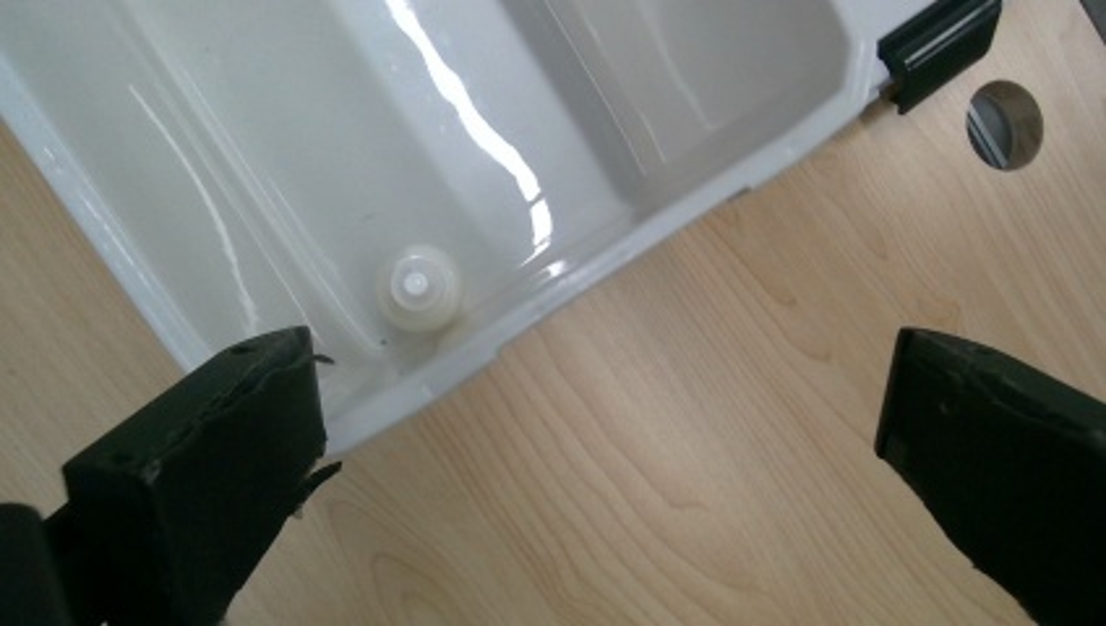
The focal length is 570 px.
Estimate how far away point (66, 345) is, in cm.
21.8
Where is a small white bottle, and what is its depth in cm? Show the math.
Location: (421, 288)
Endpoints: (419, 246), (419, 332)
Apparent span = 332 − 246 = 86 px
Physical span ≈ 3.7 cm
Depth = focal length × physical span ÷ apparent span = 570 × 3.7 ÷ 86 = 24.5 cm
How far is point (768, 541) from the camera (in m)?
0.270
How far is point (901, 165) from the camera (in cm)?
29.1
